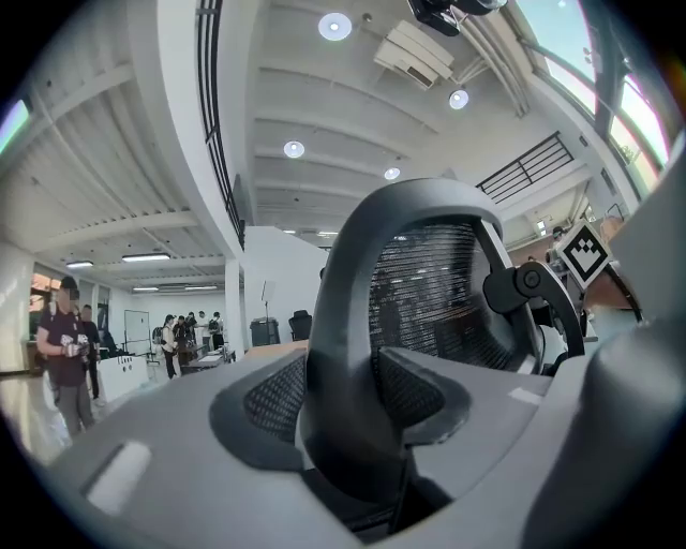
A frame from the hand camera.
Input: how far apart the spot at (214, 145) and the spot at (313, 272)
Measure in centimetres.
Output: 337.8
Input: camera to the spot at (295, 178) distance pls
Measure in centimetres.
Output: 528.3
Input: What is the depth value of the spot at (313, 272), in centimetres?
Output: 423.8
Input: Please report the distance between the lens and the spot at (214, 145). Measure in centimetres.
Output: 147.5
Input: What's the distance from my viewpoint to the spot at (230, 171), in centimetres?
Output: 284.3
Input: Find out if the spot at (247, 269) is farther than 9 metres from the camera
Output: No
